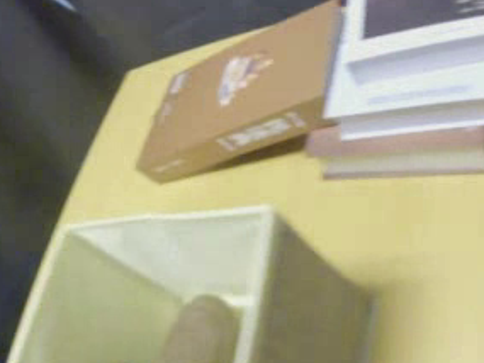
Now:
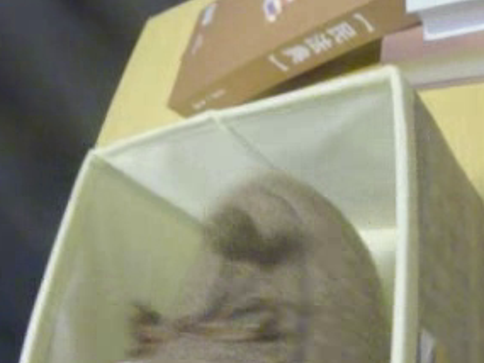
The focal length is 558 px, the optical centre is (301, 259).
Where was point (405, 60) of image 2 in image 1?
[324, 154]
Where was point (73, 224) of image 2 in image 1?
[50, 279]
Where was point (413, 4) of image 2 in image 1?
[331, 111]
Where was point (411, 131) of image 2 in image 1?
[273, 255]
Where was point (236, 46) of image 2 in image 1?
[194, 124]
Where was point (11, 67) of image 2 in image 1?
[4, 106]
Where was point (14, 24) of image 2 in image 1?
[10, 66]
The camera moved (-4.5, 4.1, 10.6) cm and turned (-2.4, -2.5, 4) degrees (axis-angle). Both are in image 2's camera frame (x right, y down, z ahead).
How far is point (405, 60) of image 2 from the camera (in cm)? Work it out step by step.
Match in image 1: (324, 154)
Lens distortion: too large to triangulate
Depth by eye ~ 40.6 cm
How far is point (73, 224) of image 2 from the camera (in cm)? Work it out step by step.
Match in image 1: (50, 279)
Lens distortion: too large to triangulate
Depth by eye ~ 30.5 cm
